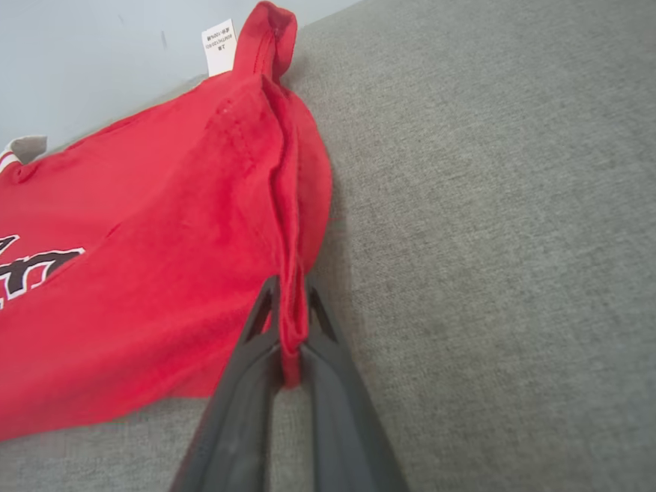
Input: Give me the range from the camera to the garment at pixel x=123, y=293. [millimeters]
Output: 142
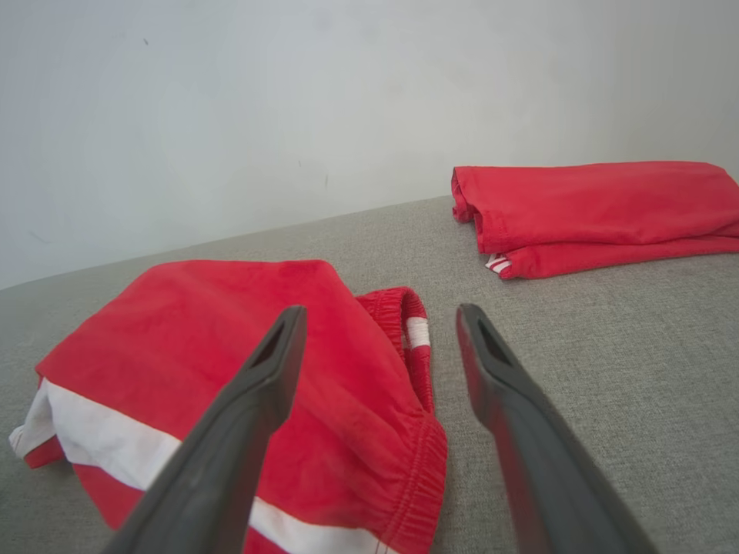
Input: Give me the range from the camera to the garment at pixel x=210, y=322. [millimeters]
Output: 201
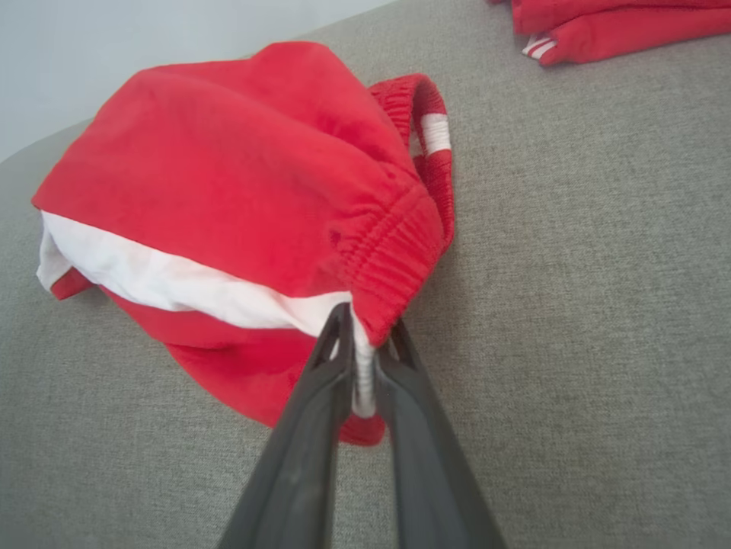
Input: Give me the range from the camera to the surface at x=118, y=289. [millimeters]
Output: 163
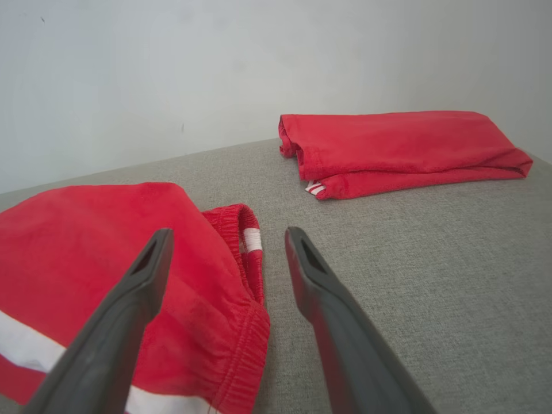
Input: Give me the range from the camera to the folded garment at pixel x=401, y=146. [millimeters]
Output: 288
